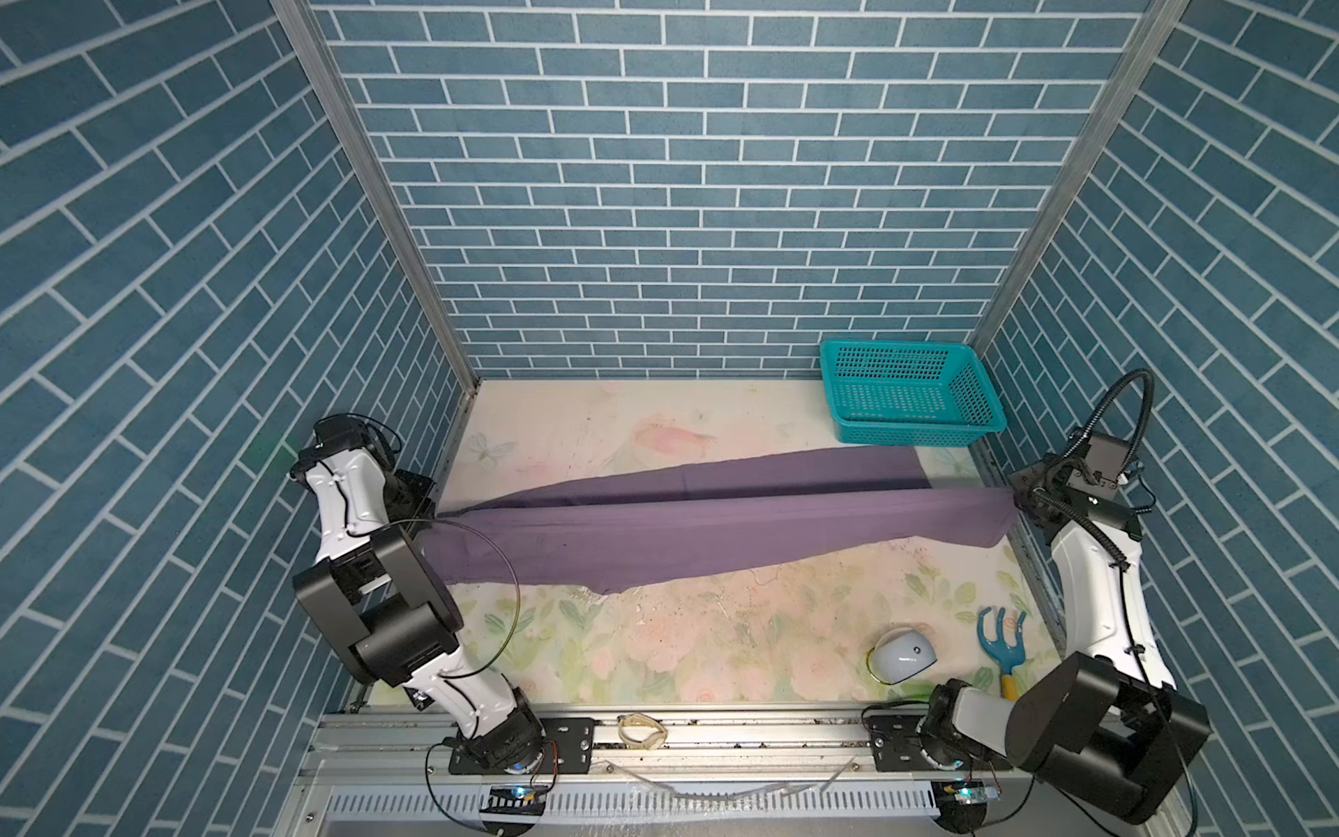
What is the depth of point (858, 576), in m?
0.926
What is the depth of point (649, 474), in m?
1.066
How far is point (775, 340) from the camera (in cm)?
118.6
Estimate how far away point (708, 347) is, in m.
1.193
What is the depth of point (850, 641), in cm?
85.7
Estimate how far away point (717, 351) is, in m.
1.203
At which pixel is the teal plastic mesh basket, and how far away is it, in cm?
(875, 393), 122.5 cm
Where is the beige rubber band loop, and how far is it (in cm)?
(654, 736), 75.2 cm
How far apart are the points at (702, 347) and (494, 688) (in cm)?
80.7
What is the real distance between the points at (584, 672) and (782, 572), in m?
0.375
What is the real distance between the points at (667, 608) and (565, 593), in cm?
18.0
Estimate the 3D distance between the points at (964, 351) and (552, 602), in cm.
102.3
